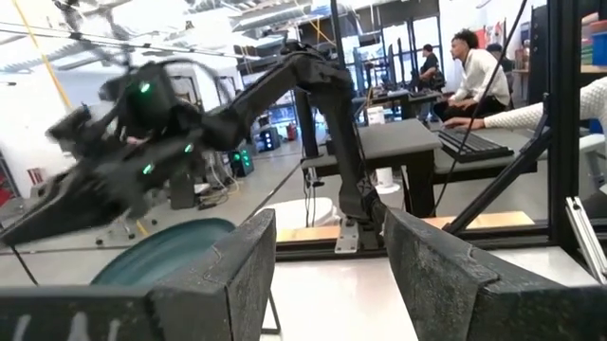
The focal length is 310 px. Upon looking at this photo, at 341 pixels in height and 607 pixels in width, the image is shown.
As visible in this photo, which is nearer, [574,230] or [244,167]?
[574,230]

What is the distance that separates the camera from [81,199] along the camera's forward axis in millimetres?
292

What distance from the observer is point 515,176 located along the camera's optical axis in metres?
0.557

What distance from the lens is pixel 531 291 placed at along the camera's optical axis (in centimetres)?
4.6

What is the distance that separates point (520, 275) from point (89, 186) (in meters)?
0.345

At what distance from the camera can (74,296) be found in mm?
36

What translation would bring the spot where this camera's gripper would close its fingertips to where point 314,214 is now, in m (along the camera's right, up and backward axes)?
(0.027, -0.166, -1.282)

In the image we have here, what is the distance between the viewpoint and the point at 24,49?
15.698 feet

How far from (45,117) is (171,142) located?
6.328 metres

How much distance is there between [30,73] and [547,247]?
22.119ft

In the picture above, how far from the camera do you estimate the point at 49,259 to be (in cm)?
313.1

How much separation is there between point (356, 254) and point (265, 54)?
16.722 ft

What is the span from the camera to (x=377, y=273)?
0.614 m

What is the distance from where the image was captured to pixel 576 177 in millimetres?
526

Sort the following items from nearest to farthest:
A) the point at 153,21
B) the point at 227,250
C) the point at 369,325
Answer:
the point at 227,250
the point at 369,325
the point at 153,21

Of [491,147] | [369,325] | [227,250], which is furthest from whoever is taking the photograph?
[491,147]

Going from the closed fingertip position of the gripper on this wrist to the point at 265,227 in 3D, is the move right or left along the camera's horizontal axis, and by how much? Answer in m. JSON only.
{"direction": "left", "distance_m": 0.022}

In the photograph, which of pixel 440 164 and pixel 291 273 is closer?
pixel 291 273

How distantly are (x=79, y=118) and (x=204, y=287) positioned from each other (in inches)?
13.66

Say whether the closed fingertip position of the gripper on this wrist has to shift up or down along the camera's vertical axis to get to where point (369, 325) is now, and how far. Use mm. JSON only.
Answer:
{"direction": "down", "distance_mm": 224}

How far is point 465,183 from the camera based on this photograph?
3.137 ft

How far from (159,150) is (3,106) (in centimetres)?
658.5

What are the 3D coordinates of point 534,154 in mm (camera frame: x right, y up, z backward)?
(403, 33, -536)

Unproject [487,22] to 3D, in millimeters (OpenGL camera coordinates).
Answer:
(2710, 2259, -4527)

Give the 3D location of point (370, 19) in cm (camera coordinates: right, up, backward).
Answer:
(96.5, 231.8, -458.4)

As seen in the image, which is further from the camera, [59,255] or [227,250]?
[59,255]

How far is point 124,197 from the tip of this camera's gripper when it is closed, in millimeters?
275
